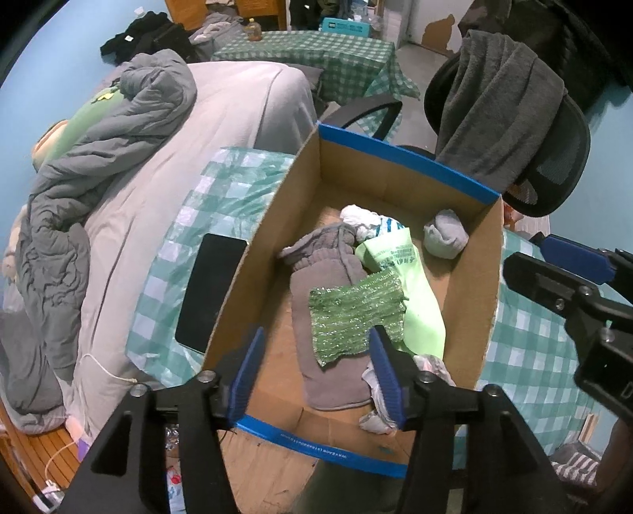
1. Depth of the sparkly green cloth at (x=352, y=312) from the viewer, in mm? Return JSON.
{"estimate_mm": 228}
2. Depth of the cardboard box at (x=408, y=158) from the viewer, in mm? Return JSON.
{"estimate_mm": 228}
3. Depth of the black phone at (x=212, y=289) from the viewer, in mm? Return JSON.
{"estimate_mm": 297}
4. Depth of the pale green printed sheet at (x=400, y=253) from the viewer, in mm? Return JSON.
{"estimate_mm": 254}
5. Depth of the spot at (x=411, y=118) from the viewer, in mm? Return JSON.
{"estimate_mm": 1256}
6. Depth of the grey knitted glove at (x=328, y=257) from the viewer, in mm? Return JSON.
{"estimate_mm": 251}
